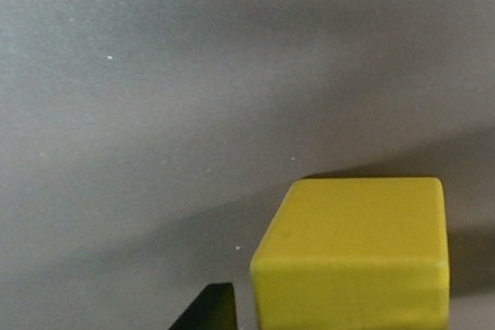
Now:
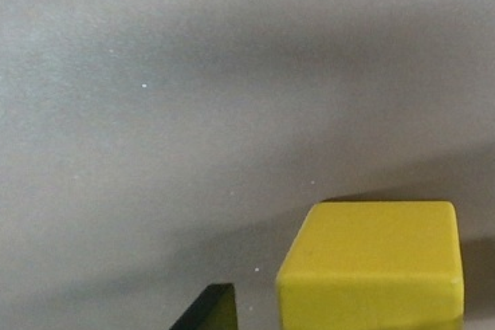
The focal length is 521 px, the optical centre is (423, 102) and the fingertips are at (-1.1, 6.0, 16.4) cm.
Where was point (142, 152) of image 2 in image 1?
[111, 127]
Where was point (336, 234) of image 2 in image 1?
[315, 214]
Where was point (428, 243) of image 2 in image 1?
[413, 224]
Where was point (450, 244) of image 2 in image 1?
[436, 225]
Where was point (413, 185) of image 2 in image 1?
[399, 161]
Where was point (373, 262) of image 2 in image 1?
[354, 245]
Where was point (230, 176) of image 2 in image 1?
[205, 152]
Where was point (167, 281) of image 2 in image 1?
[145, 260]
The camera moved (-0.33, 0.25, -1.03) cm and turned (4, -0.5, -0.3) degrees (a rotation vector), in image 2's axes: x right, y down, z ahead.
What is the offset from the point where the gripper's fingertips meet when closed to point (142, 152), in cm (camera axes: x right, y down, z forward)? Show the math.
Same point in image 1: (111, 127)
Lens distortion: small
With the camera's turn undone = (111, 127) rotated by (-4, 0.5, 0.3) degrees = (115, 162)
Disparity in x = 115 − 142 = -27 px
Pixels from centre = 115 − 423 = -308 px
Depth = (focal length × move right − pixels from centre × move ahead) / disparity = (521 × (-0.33) − (-308) × (-1.03)) / (-27) = (-171.93 − 317.24) / (-27) = -489.17 / (-27) = 18.1 cm
Right of the camera = (x − centre x) × depth / focal length = (142 − 423) × 18.1 / 521 = -9.8 cm
Down from the camera = (y − centre y) × depth / focal length = (152 − 102) × 18.1 / 521 = 1.7 cm
Offset = (right, down, depth) − fingertips = (-9.8, 1.7, 18.1) − (-1.1, 6.0, 16.4) = (-8.7, -4.3, 1.7) cm
Between the fingers? no
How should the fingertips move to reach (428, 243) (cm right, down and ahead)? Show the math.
Same point in image 1: (413, 224)
Lens distortion: small
With the camera's turn undone = (413, 224) rotated by (-4, 0.5, 0.3) degrees = (417, 263)
Disparity in y = 263 − 243 = 20 px
Pixels from centre = 263 − 102 = 161 px
Depth = (focal length × move down − pixels from centre × move ahead) / disparity = (521 × 0.25 − 161 × (-1.03)) / 20 = (130.25 − (-165.83)) / 20 = 296.08 / 20 = 14.8 cm
Right of the camera = (x − centre x) × depth / focal length = (428 − 423) × 14.8 / 521 = 0.1 cm
Down from the camera = (y − centre y) × depth / focal length = (243 − 102) × 14.8 / 521 = 4.0 cm
Offset = (right, down, depth) − fingertips = (0.1, 4.0, 14.8) − (-1.1, 6.0, 16.4) = (1.2, -2.0, -1.6) cm
Between the fingers? no
